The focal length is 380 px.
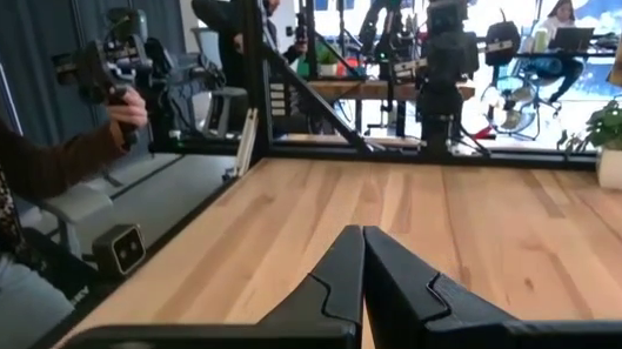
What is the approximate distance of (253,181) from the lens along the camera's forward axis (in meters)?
0.715

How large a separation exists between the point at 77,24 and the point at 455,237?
312.0 cm

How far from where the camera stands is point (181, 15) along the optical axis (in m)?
3.483

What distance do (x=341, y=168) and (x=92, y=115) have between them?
9.151 ft

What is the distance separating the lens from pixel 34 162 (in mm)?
765

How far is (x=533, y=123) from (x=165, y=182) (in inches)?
130.67

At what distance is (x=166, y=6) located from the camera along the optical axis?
133.79 inches

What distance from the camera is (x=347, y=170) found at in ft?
2.446

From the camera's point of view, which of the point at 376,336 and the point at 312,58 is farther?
the point at 312,58

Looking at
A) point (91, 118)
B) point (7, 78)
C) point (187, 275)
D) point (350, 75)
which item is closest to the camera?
point (187, 275)

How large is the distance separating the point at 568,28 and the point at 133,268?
4.249m

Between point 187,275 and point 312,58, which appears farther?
point 312,58

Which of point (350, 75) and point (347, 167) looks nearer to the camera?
point (347, 167)

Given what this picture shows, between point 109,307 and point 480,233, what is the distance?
45.1 centimetres

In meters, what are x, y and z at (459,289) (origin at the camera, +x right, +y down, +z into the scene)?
(0.027, 0.021, 0.067)

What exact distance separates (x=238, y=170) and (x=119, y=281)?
34.5cm

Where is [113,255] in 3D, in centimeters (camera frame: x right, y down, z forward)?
(-21.5, 8.9, 42.8)

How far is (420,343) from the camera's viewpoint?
6.0 centimetres

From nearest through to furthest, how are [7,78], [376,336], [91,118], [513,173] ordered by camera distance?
[376,336]
[513,173]
[7,78]
[91,118]

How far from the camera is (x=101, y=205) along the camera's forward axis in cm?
85.1

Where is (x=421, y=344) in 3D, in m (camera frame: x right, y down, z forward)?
(0.018, 0.027, 0.060)

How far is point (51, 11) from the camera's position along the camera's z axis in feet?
8.564

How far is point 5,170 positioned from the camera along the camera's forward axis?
73.9 centimetres
